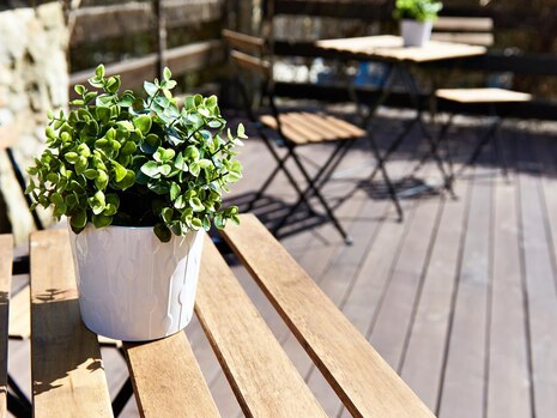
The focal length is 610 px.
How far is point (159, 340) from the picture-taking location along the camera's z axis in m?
0.91

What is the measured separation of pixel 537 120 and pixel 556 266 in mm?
2580

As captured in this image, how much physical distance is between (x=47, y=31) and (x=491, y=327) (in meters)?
2.13

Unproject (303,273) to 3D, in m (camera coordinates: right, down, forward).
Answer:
(0.05, 0.12, 1.13)

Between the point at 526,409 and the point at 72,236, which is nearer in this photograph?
the point at 72,236

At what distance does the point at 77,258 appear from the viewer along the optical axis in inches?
35.0

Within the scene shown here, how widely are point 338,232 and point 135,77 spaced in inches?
64.2

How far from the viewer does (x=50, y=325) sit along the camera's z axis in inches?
36.4

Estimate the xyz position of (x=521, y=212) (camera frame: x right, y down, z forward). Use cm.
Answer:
(127, 2, 326)

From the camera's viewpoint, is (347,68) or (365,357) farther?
(347,68)

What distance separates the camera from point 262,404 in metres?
0.78

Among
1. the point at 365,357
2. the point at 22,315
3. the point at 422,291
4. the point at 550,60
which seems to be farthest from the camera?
the point at 550,60

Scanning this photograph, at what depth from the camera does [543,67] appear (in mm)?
4745

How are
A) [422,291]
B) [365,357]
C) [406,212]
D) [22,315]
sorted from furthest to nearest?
[406,212] > [422,291] > [22,315] > [365,357]

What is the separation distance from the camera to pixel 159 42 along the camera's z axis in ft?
12.8

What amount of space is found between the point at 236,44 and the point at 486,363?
1666 millimetres

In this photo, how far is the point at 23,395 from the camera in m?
1.32

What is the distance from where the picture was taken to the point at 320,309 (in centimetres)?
100

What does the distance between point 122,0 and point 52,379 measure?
462cm

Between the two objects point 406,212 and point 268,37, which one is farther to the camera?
point 268,37

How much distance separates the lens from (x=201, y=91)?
4843mm

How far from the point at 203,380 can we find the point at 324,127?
6.94ft

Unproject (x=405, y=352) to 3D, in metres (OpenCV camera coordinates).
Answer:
(0.41, 0.46, 1.99)
